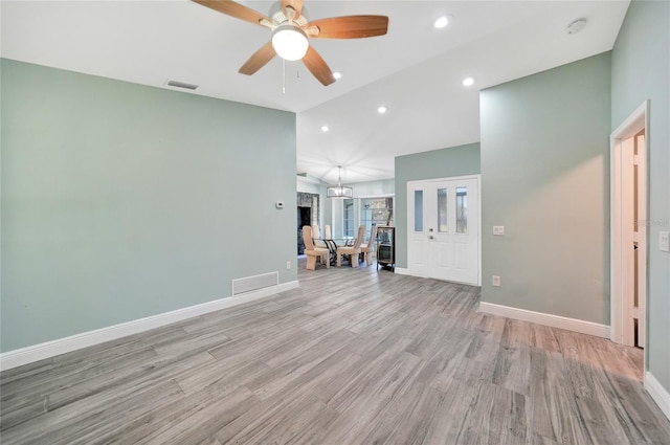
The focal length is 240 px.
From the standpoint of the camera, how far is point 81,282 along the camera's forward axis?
2.49m

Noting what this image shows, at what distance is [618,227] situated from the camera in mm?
2410

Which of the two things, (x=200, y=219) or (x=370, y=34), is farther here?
(x=200, y=219)

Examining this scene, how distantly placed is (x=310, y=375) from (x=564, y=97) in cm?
393

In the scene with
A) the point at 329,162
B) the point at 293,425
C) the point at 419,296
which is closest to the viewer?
the point at 293,425

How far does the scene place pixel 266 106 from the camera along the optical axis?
3775mm

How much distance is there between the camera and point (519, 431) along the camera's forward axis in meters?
1.42

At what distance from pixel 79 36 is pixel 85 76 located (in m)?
0.61

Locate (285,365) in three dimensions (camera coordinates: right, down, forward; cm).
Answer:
(-43, 125, 209)

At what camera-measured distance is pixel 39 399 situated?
176cm

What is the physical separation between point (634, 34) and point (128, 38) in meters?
4.31

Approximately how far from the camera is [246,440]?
54.6 inches

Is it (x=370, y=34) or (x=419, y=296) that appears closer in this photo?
(x=370, y=34)

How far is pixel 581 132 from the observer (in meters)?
2.62

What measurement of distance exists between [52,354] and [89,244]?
107 cm

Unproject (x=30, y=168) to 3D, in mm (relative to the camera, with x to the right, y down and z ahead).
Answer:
(-2887, -517, 2275)

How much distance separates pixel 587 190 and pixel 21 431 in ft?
16.7

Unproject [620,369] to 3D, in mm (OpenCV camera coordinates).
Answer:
(2364, 1214, 1986)

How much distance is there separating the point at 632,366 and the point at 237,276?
4.26 meters

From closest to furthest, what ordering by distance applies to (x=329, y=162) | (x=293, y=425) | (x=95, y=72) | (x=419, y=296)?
(x=293, y=425) → (x=95, y=72) → (x=419, y=296) → (x=329, y=162)

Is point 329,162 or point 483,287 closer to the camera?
point 483,287

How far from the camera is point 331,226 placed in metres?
9.55

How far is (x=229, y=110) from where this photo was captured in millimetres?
3469
